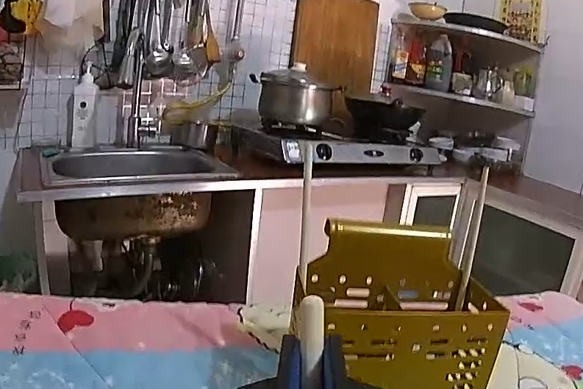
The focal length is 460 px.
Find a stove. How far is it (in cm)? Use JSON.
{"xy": [279, 142], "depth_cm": 129.9}
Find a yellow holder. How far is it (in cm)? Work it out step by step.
Pixel: (385, 282)
Edge pixels: (307, 274), (496, 357)
Size in pixels = √((496 - 307)² + (357 - 274)²) = 206 px
Real size ≈ 16.1 cm
Distance from the camera = focal length · real size / size in pixels = 460 · 16.1 / 206 = 36.0 cm
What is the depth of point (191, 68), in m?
1.46
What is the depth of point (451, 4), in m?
2.17
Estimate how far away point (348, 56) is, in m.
1.88
